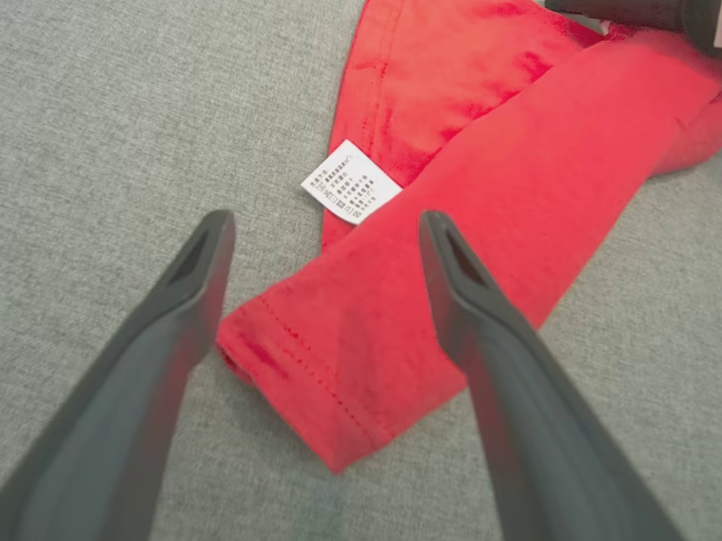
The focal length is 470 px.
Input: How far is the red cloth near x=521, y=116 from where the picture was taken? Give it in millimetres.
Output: That's 194 mm.
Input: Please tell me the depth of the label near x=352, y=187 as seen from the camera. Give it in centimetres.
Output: It's 16.4 cm away.
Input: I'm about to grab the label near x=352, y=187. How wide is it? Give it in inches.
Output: I'd say 1.0 in.
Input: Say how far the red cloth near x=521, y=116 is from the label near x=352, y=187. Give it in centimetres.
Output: About 8.5 cm apart.
